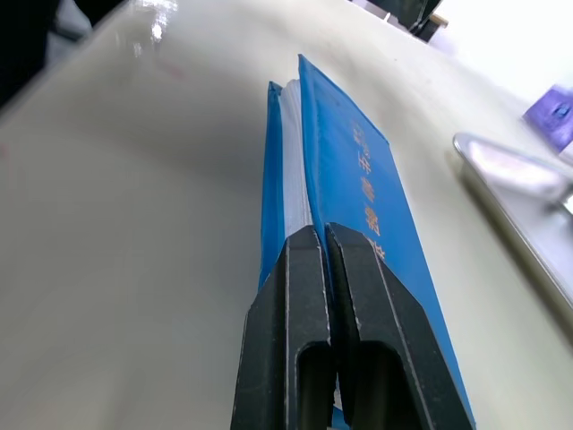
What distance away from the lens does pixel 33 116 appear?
0.545 ft

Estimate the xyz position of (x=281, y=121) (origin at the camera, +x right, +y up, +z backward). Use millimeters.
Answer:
(-2, 43, -167)

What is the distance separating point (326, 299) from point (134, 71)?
0.23 meters

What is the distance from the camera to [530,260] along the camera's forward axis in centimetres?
22.3

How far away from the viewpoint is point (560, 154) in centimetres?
55.9

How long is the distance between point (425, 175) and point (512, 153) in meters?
0.11

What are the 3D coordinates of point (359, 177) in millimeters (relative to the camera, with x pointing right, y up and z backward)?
(32, 15, -151)

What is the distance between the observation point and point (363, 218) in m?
0.13

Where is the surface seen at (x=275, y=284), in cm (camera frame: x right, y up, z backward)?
(-0.2, -1.4, -6.8)

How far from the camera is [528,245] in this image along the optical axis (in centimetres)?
22.3

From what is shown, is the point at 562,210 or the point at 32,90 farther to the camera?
the point at 562,210

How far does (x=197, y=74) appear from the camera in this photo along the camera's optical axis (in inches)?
10.03

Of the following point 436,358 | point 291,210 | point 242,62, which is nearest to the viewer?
point 436,358

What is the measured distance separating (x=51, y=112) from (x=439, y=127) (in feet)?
1.20

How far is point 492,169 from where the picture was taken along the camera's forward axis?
1.074ft

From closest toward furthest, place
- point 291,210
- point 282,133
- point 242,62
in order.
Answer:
point 291,210 → point 282,133 → point 242,62

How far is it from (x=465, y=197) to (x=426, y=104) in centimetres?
18.5

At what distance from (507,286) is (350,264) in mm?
209

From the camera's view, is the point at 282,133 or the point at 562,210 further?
the point at 562,210

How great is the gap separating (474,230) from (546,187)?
0.556 feet

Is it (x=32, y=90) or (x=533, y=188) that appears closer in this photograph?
(x=32, y=90)

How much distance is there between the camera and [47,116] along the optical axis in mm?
170

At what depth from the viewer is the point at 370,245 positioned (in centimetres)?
7.8
